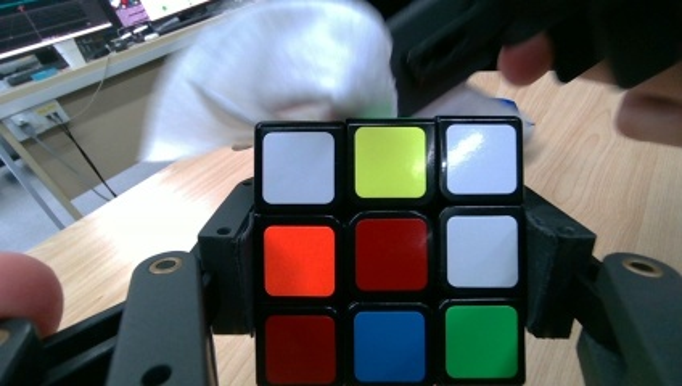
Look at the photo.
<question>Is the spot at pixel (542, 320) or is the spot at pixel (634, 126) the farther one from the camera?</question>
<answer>the spot at pixel (634, 126)</answer>
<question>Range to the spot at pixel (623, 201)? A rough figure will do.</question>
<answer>0.24 meters</answer>
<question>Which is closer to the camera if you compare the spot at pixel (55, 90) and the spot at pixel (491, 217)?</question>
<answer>the spot at pixel (491, 217)</answer>
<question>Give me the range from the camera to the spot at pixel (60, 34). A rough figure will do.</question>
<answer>1.51 meters</answer>
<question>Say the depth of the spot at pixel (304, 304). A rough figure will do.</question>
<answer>0.08 meters</answer>
